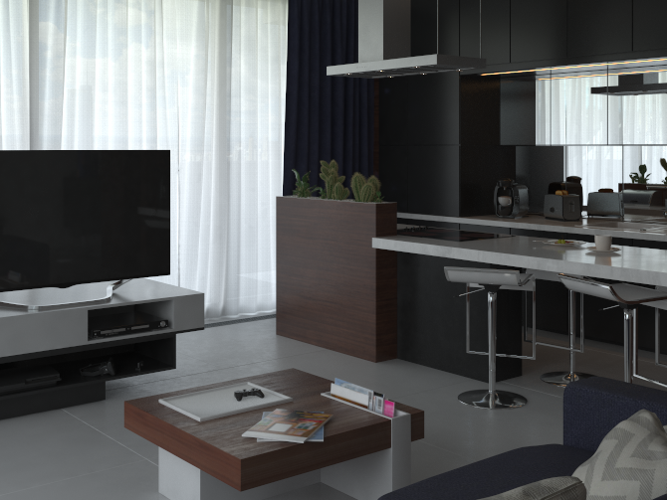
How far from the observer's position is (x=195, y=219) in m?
6.53

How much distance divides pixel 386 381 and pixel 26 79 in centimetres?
302

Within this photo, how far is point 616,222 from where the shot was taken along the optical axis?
639 cm

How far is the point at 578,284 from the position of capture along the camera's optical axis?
4080 millimetres

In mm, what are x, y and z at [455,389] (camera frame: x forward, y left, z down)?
(4865, -656, 743)

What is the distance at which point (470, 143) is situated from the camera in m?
6.86

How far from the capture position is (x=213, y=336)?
615 centimetres

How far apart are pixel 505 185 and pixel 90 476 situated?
4.10 m

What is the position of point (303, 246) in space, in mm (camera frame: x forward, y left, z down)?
(5910, 203, -29)

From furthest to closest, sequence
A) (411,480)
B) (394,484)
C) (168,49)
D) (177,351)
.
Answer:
(168,49), (177,351), (411,480), (394,484)

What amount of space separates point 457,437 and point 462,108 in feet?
11.0

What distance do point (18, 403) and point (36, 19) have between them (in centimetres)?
263

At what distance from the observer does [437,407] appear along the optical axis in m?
4.54

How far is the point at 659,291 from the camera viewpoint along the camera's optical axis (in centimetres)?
410

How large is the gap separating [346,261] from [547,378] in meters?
1.38

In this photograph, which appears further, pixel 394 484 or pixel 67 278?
pixel 67 278

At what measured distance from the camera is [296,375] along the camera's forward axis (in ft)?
12.5

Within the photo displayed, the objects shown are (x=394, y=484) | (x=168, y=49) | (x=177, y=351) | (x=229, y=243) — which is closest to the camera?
(x=394, y=484)

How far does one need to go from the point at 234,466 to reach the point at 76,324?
1886 millimetres

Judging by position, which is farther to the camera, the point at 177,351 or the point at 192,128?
the point at 192,128

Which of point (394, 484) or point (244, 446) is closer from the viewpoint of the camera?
point (244, 446)

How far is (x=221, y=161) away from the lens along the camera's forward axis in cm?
664

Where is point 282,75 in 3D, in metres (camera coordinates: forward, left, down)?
(6.93, 0.41, -1.40)
